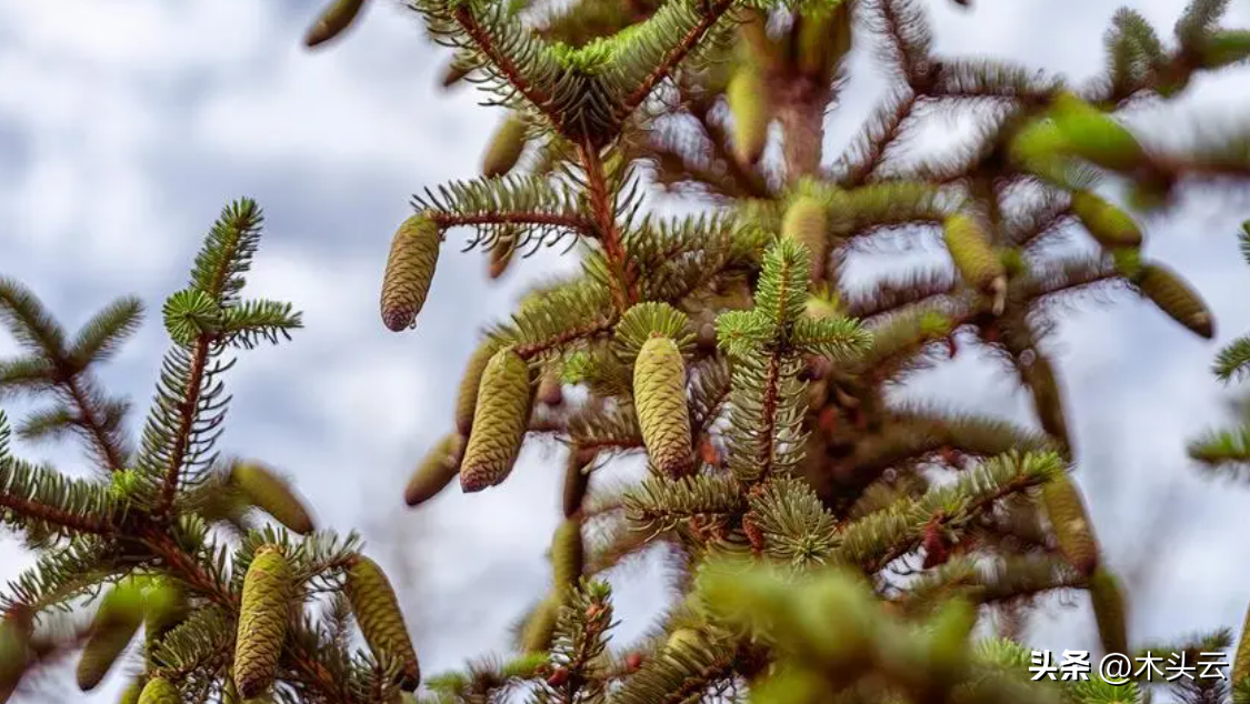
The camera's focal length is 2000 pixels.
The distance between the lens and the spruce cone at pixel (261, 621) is 36.6 inches.
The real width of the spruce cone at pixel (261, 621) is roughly 0.9 inches.
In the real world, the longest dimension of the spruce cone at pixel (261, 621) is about 2.8 inches.
